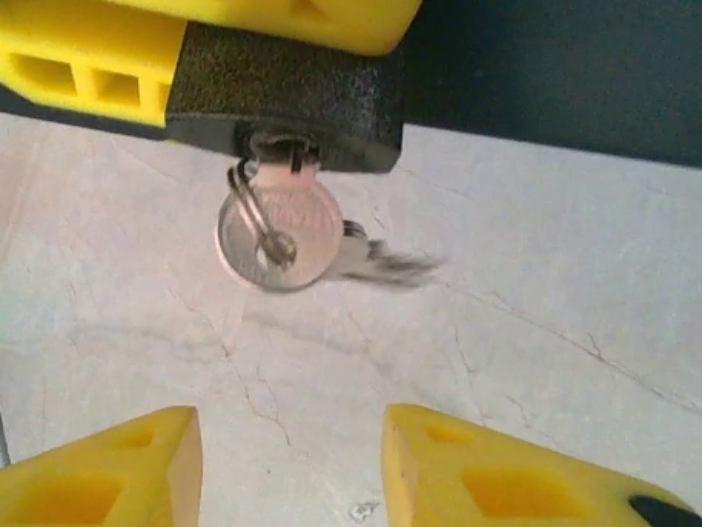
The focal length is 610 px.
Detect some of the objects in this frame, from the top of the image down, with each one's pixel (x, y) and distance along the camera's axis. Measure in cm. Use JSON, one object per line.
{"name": "silver key", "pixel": [280, 229], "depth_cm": 8.5}
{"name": "metal key ring", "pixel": [278, 248], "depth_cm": 8.5}

